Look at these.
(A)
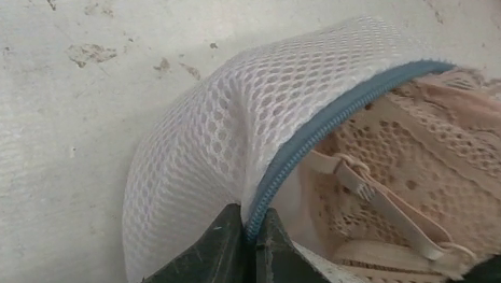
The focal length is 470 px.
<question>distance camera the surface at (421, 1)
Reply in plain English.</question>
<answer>The range from the camera to the surface at (421, 1) is 36.0 cm.</answer>
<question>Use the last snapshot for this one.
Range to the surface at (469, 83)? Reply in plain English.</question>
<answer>By my estimate, the surface at (469, 83) is 13.6 cm from the camera.</answer>
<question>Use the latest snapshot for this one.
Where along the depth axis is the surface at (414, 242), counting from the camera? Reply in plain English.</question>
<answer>The camera's distance to the surface at (414, 242) comes out to 14.0 cm.</answer>
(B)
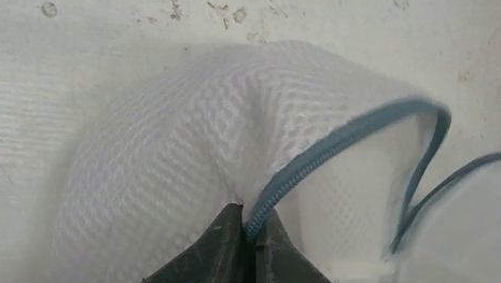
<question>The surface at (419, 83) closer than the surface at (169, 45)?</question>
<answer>no</answer>
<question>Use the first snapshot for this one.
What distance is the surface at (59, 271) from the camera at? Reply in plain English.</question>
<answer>Looking through the camera, the surface at (59, 271) is about 19.7 cm away.</answer>
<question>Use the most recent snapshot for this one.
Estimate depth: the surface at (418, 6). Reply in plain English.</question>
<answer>In camera coordinates, the surface at (418, 6) has a depth of 35.1 cm.</answer>
